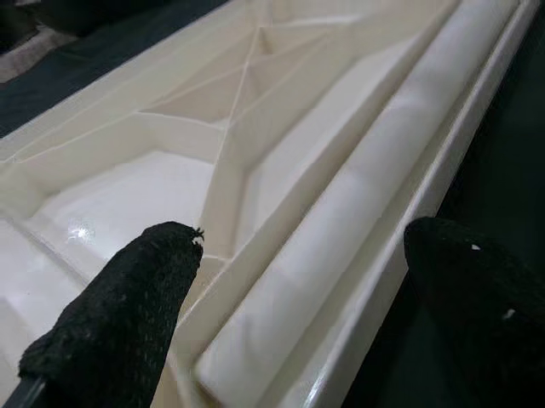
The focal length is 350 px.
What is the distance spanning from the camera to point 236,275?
11.8 cm

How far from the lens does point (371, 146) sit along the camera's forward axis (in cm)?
13.9

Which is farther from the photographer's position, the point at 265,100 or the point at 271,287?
the point at 265,100

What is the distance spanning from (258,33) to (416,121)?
20.8 cm

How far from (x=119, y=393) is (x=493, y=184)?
174 mm

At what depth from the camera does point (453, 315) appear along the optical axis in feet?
0.243

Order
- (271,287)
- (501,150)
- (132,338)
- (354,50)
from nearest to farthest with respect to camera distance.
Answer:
(132,338), (271,287), (501,150), (354,50)

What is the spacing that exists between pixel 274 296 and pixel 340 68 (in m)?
0.203

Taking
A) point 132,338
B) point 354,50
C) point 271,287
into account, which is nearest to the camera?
point 132,338

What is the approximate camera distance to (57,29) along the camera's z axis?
861 mm

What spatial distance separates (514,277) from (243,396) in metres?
0.074

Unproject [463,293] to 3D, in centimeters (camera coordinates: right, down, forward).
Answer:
(3.9, 1.8, 7.2)

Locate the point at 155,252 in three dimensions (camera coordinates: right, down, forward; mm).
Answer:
(-26, 10, 77)

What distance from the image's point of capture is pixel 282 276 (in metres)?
0.113

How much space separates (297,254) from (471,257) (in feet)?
0.182

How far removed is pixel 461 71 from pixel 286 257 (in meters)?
0.124

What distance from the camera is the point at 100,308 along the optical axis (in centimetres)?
6.0

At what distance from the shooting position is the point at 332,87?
0.249 m

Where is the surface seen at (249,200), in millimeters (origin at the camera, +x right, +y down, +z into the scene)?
(-13, -3, 185)

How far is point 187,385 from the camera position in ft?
0.324

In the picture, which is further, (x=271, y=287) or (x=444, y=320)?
(x=271, y=287)

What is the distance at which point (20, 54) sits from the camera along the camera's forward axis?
33.00 inches

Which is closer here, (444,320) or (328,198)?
(444,320)
